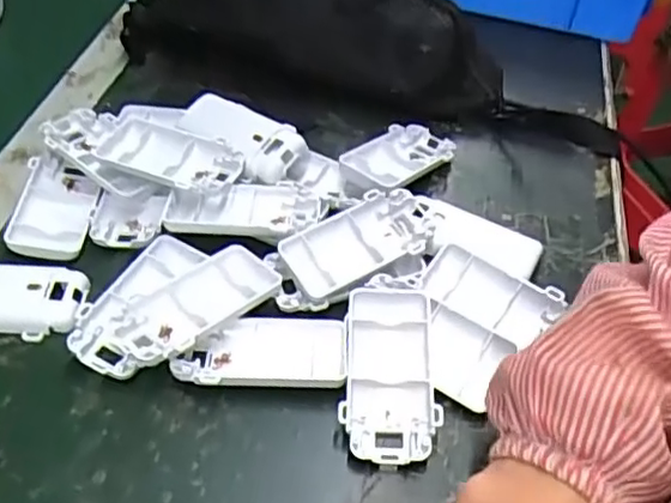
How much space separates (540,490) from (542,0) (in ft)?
1.622

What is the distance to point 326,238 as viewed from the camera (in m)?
0.434

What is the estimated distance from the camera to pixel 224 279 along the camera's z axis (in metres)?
0.419

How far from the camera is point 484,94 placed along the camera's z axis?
55.4 centimetres

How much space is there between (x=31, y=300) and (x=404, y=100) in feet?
1.017

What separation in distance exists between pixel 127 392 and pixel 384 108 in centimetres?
30.0

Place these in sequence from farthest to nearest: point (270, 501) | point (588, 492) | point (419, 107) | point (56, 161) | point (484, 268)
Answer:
1. point (419, 107)
2. point (56, 161)
3. point (484, 268)
4. point (270, 501)
5. point (588, 492)

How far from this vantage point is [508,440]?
1.017 feet

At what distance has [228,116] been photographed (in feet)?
1.612

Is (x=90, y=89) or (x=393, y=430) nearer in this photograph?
(x=393, y=430)

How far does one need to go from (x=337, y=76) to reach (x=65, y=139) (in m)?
0.206

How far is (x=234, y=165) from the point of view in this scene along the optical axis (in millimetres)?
461

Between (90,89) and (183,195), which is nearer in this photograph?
(183,195)

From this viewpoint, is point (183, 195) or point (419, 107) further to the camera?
point (419, 107)

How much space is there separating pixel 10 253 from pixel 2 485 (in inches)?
5.87

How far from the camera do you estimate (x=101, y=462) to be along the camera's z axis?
35.6cm

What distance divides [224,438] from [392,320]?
110 millimetres

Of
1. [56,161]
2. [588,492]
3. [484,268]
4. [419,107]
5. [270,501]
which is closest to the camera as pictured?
[588,492]

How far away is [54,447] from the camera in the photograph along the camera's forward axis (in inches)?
14.22

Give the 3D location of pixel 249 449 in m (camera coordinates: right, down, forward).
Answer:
(-0.044, 0.101, 0.364)

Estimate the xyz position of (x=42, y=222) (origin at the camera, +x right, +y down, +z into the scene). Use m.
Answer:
(-0.185, -0.019, 0.453)

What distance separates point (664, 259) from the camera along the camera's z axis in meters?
0.335

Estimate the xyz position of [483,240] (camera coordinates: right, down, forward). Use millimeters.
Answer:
(94, -7, 450)
